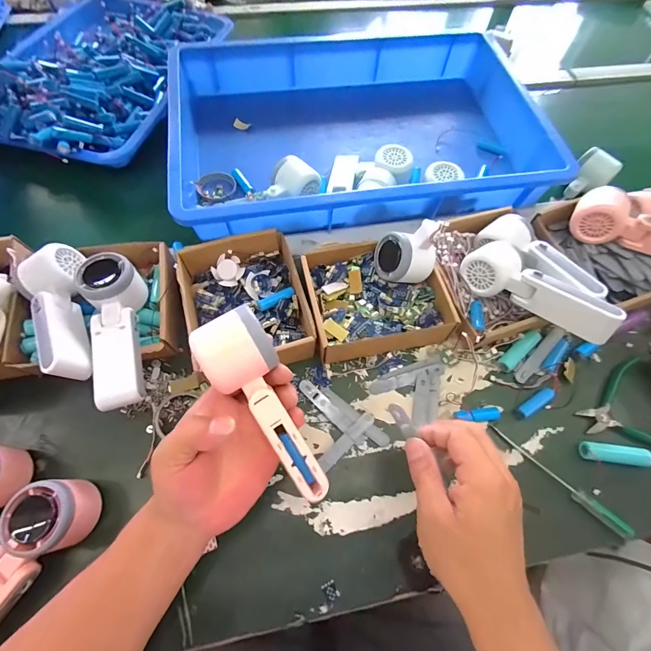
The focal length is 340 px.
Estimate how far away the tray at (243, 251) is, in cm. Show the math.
Edge pixels: (182, 305), (309, 306)
Actual size parallel to the image plane: about 15.7 cm
Apparent size = sqrt((309 - 182)^2 + (306 - 305)^2) = 127 px
Distance from the camera = focal length * actual size / apparent size = 340 * 15.7 / 127 = 42.0 cm
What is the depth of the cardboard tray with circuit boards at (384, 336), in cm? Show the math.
Edge pixels: (310, 309), (445, 283)
Actual size parallel to the image plane: about 16.9 cm
Apparent size = sqrt((445 - 310)^2 + (309 - 283)^2) = 137 px
Distance from the camera = focal length * actual size / apparent size = 340 * 16.9 / 137 = 41.9 cm
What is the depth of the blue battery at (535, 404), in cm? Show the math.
Edge pixels: (519, 415), (554, 389)
Actual size parallel to the image plane: about 5.1 cm
Apparent size = sqrt((554 - 519)^2 + (415 - 389)^2) = 44 px
Distance from the camera = focal length * actual size / apparent size = 340 * 5.1 / 44 = 39.4 cm
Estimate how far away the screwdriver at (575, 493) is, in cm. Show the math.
Edge pixels: (488, 424), (633, 538)
Actual size parallel to the image plane: about 19.6 cm
Apparent size = sqrt((633 - 488)^2 + (538 - 424)^2) = 184 px
Distance from the camera = focal length * actual size / apparent size = 340 * 19.6 / 184 = 36.2 cm
